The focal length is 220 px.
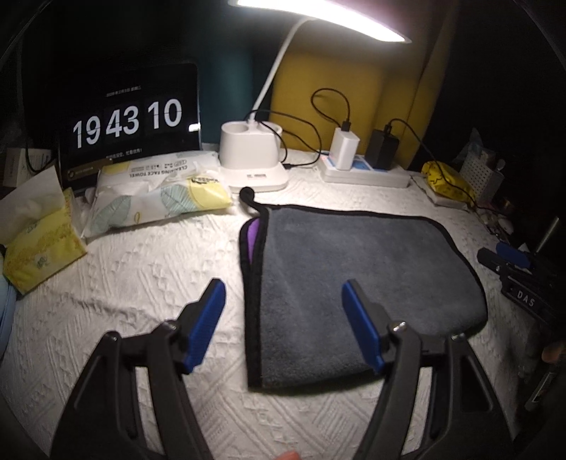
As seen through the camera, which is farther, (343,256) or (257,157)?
(257,157)

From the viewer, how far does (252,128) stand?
0.292 meters

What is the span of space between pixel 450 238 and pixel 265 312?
296mm

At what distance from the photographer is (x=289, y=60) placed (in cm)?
26.8

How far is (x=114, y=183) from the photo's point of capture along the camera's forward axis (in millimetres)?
206

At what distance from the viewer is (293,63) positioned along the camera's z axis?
272 millimetres

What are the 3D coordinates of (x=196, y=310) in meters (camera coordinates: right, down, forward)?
(-0.038, 0.036, 0.086)

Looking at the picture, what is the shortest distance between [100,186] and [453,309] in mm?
446

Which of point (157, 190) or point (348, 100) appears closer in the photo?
point (157, 190)

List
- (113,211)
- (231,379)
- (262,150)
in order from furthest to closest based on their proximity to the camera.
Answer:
(262,150) > (113,211) > (231,379)

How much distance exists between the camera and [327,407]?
0.394 ft

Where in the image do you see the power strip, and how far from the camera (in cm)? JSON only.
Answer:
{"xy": [364, 173], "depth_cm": 34.8}

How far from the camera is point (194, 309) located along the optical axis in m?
0.087

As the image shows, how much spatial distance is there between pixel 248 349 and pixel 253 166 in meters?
0.254

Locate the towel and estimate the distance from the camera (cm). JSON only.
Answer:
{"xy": [368, 283], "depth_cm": 20.0}

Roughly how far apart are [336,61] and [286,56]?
8.0 cm

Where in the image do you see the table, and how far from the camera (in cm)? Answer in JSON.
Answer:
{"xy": [141, 283], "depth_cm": 16.9}

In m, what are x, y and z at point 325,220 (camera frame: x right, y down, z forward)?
(0.053, -0.010, 0.261)

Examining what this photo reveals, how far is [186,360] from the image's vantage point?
6.2 centimetres

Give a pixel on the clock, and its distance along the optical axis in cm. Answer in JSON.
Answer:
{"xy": [129, 120], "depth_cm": 23.5}

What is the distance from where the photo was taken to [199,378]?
0.124 metres
